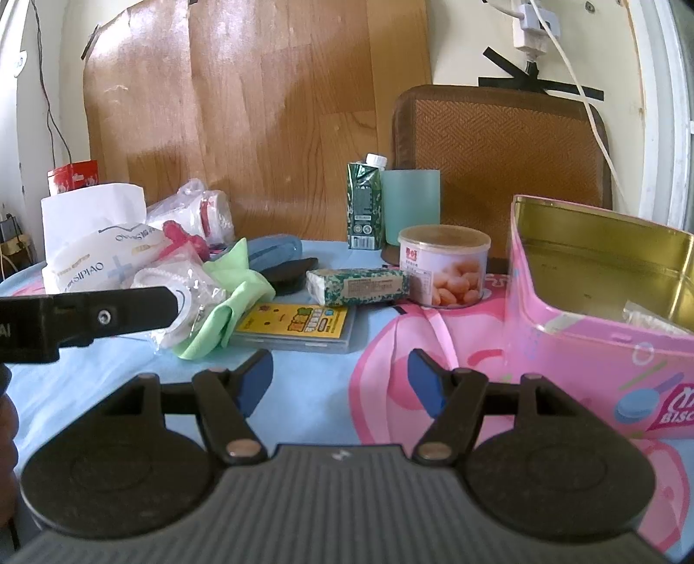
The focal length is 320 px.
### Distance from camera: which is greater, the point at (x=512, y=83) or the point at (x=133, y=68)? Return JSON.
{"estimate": "point at (x=133, y=68)"}

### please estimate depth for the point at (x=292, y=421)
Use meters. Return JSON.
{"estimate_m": 0.144}

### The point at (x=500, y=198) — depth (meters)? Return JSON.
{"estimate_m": 0.388}

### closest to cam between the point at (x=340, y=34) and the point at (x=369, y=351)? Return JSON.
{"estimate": "point at (x=369, y=351)"}

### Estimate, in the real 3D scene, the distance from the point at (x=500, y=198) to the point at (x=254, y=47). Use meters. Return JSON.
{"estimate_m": 0.414}

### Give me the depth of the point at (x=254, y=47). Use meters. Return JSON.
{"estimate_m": 0.376}

